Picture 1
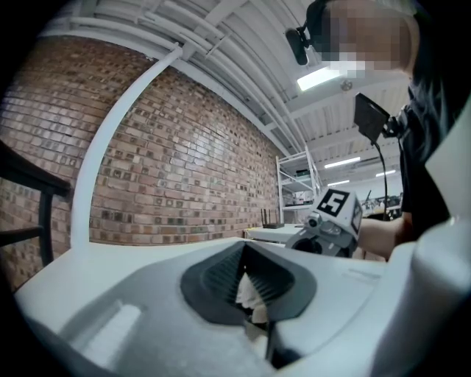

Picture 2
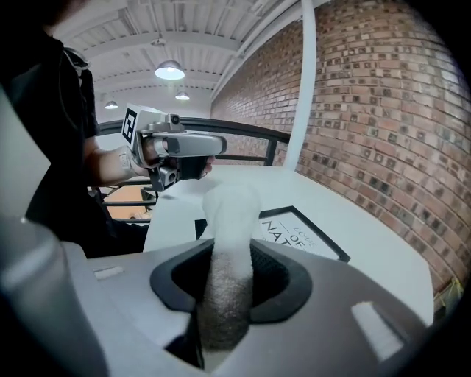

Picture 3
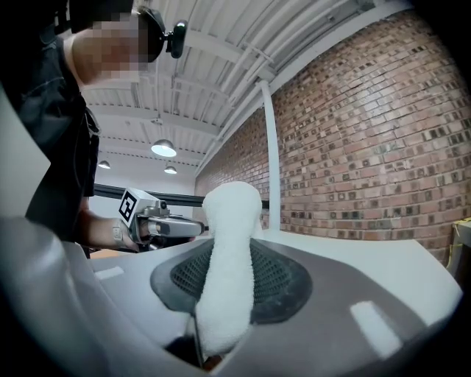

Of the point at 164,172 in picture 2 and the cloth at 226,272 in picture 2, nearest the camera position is the cloth at 226,272 in picture 2.
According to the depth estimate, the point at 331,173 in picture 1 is 396 cm from the camera.
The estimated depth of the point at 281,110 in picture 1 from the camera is 181 cm.
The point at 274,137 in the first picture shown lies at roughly 219 cm from the camera.
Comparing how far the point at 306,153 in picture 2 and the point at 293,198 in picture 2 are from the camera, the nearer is the point at 293,198 in picture 2.
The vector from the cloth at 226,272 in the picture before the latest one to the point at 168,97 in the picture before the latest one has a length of 498 cm.
